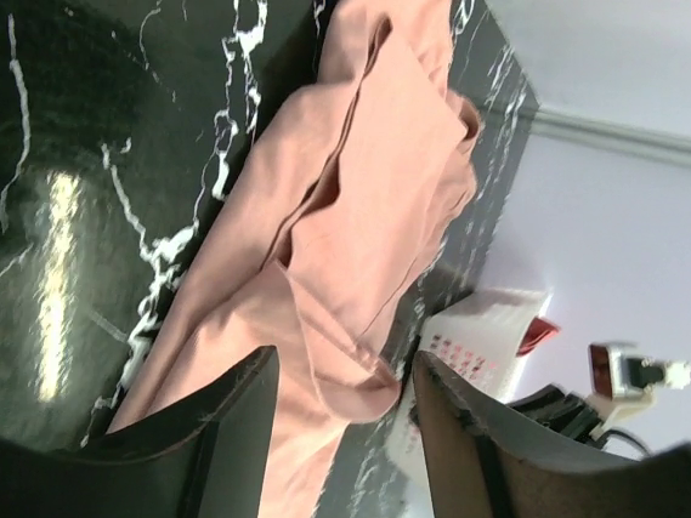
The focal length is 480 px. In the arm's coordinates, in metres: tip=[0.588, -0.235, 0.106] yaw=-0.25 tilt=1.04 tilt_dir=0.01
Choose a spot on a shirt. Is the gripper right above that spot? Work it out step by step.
Shirt: pixel (350, 218)
Where the gripper would land: (160, 275)
Gap right in the picture: about 0.112 m
Gap up in the picture: about -0.020 m (as if seen from straight overhead; perspective puts the point's pixel above the landing spot)
Picture right, in the arm's axes = (cos(yaw), sin(yaw)) = (cos(-0.25), sin(-0.25)) = (0.969, -0.247)
Picture up, in the arm's axes = (-sin(yaw), cos(yaw)) = (0.247, 0.969)
Move = gap right * picture right + gap up * picture up = 0.112 * (0.969, -0.247) + (-0.020) * (0.247, 0.969) = (0.104, -0.047) m
Goal = tip + move = (0.588, -0.235) + (0.104, -0.047) = (0.692, -0.282) m
Length of the move = sqrt(0.104^2 + (-0.047)^2) = 0.114 m
Lined up (within 0.02 m)? 0.114 >= 0.02, so no
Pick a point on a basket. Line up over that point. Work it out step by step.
Basket: pixel (482, 334)
Where the gripper would land: (160, 275)
Gap right in the picture: about 0.295 m
Gap up in the picture: about -0.217 m
Picture right, in the arm's axes = (cos(yaw), sin(yaw)) = (cos(-0.25), sin(-0.25)) = (0.969, -0.247)
Picture up, in the arm's axes = (-sin(yaw), cos(yaw)) = (0.247, 0.969)
Move = gap right * picture right + gap up * picture up = 0.295 * (0.969, -0.247) + (-0.217) * (0.247, 0.969) = (0.232, -0.283) m
Goal = tip + move = (0.588, -0.235) + (0.232, -0.283) = (0.820, -0.518) m
Length of the move = sqrt(0.232^2 + (-0.283)^2) = 0.366 m
Lined up to begin with (within 0.02 m)? 0.366 >= 0.02, so no
